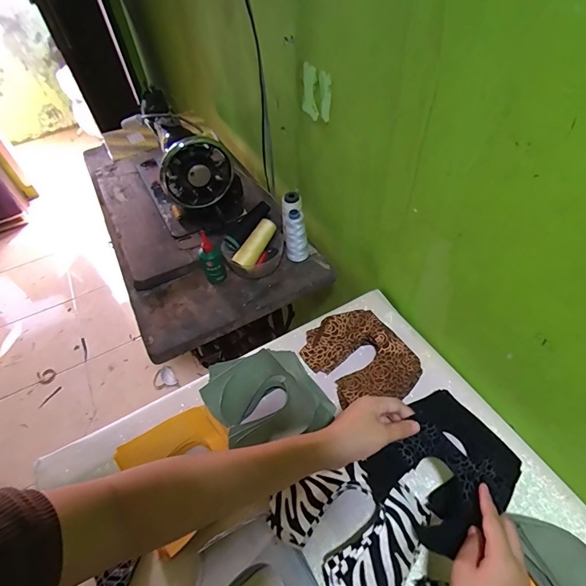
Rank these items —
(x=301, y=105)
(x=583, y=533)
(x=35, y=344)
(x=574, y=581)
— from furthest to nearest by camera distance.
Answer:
(x=35, y=344) > (x=301, y=105) > (x=583, y=533) > (x=574, y=581)

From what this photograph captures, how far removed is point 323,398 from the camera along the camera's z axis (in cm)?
50.8

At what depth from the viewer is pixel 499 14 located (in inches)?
12.10

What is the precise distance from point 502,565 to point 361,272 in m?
0.496

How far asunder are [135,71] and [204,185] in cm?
193.3

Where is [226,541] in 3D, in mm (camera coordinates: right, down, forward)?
(-80, 299, 433)

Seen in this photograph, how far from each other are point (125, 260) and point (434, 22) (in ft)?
2.200

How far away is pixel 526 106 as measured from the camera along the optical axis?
1.039 ft

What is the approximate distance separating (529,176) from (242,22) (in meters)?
0.724

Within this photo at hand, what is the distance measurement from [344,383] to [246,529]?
0.758ft

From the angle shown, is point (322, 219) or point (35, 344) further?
point (35, 344)

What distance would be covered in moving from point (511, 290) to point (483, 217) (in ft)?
0.301

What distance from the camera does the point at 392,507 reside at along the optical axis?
41.7cm

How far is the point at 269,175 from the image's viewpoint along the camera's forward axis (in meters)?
0.864

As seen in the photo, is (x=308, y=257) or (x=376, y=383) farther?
(x=308, y=257)

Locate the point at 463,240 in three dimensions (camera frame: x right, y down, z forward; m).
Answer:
(0.213, -0.065, 0.450)

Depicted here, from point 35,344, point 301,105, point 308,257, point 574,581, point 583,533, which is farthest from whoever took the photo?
point 35,344

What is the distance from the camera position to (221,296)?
711 mm

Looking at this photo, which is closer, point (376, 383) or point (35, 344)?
point (376, 383)

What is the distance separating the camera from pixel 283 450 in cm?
35.9

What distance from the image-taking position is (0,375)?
1431 millimetres

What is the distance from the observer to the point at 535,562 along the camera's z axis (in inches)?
15.40

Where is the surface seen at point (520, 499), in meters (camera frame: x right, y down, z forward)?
(0.283, 0.256, 0.447)
